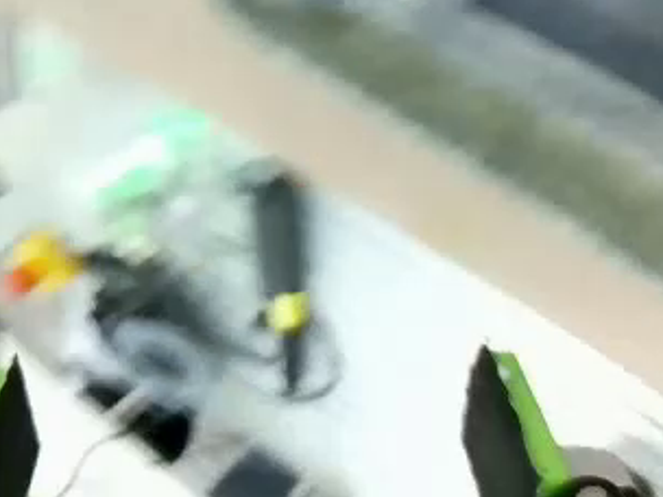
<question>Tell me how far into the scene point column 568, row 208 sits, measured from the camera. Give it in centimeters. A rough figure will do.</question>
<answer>I'd say 32 centimeters.</answer>
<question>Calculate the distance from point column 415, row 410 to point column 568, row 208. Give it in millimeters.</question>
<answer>It comes to 477 millimeters.</answer>
